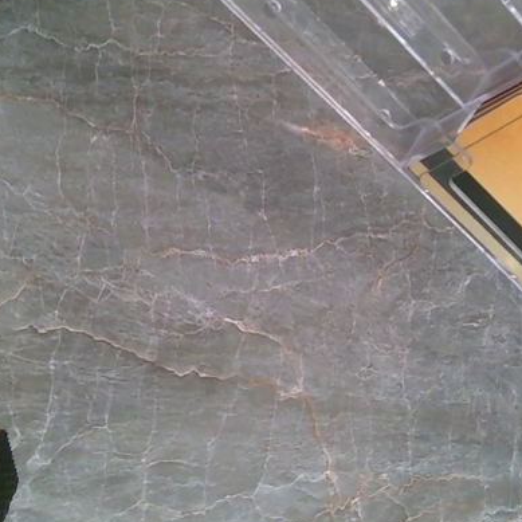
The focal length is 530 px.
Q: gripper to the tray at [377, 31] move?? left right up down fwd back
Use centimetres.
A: Right by 4.4 cm; up by 6.2 cm; forward by 17.1 cm
